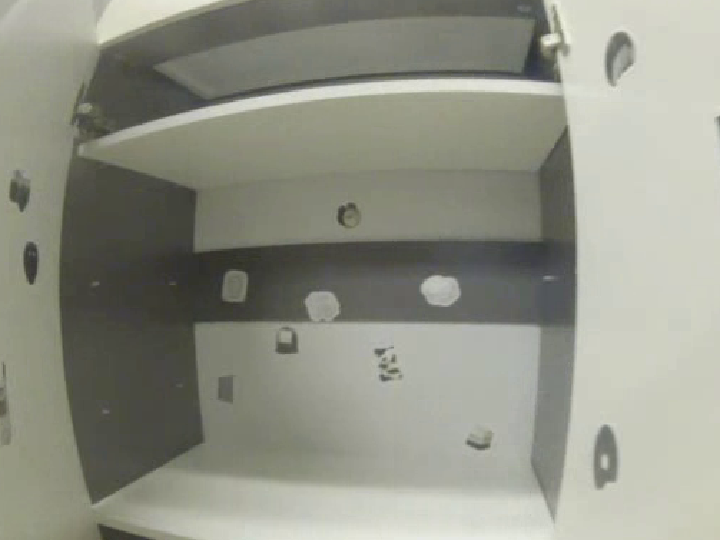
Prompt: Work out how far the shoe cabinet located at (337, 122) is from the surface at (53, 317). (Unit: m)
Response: Approx. 0.315m

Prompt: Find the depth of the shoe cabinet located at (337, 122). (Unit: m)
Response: Approx. 0.391m

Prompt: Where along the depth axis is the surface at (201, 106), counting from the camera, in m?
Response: Approx. 0.583m

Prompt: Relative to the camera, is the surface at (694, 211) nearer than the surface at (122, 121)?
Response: Yes

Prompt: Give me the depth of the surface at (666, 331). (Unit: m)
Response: Approx. 0.148m

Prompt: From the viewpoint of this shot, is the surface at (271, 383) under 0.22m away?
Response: No

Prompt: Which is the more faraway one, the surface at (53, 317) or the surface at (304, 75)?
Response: The surface at (304, 75)

